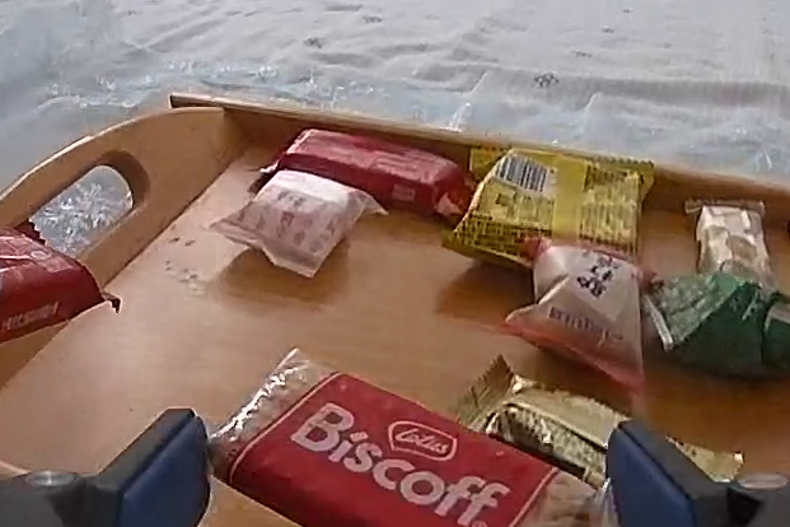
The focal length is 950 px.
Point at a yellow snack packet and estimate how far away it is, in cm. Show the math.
Position in the image: (529, 194)
Endpoints: (471, 199), (639, 221)
Span in the image = √((639 − 471)² + (221 − 199)²) = 169 px
Real span ≈ 6.2 cm
Distance = focal length × real span ÷ span in the image = 950 × 6.2 ÷ 169 = 34.9 cm
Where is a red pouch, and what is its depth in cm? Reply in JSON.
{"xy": [408, 177], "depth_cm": 37.2}
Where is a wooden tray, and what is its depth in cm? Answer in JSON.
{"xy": [408, 315], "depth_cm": 31.1}
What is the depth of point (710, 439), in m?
0.259
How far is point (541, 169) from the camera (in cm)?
36.5
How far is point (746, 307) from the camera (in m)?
0.272
